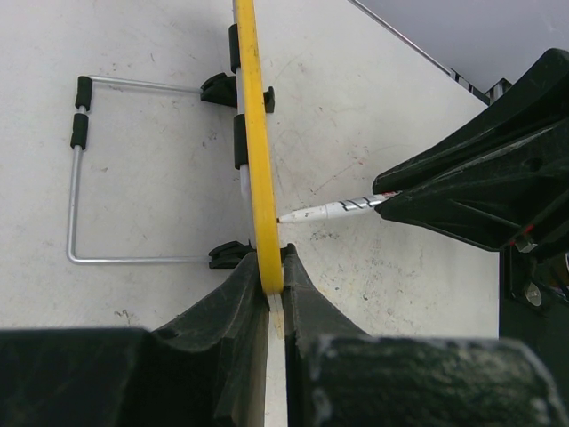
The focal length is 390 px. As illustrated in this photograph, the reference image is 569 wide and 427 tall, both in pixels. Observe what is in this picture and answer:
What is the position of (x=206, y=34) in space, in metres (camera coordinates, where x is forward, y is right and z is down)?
(0.394, -0.079, -0.183)

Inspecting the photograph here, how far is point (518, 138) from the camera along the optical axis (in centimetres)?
21.4

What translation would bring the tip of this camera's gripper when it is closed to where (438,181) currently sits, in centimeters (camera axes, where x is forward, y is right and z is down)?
(6.3, 8.9, -3.6)

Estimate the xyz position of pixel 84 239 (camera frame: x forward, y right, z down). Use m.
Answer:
(0.268, -0.140, 0.018)

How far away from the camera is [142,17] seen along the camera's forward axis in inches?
14.36

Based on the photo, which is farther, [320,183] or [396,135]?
[396,135]

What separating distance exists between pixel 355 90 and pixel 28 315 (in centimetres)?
39.8

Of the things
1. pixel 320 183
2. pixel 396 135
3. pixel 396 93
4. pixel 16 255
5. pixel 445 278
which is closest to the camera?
pixel 16 255

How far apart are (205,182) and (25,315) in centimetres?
15.8

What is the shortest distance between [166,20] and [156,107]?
10.6cm

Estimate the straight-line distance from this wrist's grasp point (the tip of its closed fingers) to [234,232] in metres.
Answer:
0.177

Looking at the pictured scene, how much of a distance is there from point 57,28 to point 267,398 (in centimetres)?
34.2

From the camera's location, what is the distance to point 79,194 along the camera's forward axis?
0.913 ft

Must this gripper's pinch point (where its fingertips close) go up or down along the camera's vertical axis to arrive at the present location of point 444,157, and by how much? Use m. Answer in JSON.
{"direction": "up", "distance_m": 0.051}

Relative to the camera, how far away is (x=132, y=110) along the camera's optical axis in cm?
32.2

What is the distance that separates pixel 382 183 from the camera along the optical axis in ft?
0.763

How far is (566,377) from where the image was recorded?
0.434 meters

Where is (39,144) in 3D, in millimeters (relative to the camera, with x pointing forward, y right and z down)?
(279, -178, -50)

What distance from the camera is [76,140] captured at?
0.947ft

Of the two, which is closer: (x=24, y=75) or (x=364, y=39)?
(x=24, y=75)

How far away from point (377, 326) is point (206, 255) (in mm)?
169

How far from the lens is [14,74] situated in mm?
290

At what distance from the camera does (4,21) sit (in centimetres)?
30.2

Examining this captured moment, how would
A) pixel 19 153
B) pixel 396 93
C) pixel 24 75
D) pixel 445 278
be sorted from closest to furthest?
1. pixel 19 153
2. pixel 24 75
3. pixel 445 278
4. pixel 396 93

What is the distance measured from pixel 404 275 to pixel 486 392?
1.232ft

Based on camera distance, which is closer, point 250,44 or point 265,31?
point 250,44

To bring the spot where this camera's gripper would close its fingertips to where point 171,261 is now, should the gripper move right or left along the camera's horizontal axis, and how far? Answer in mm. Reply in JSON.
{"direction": "left", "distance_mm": 81}
